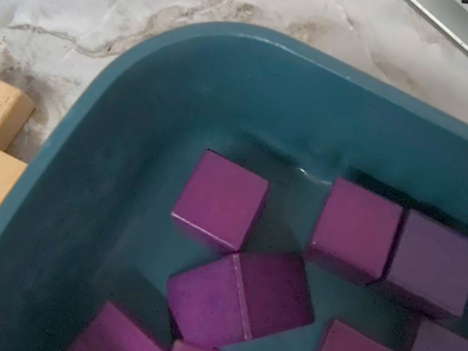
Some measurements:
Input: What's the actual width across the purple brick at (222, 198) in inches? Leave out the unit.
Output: 1.2
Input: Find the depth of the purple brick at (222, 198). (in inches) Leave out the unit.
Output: 6.5
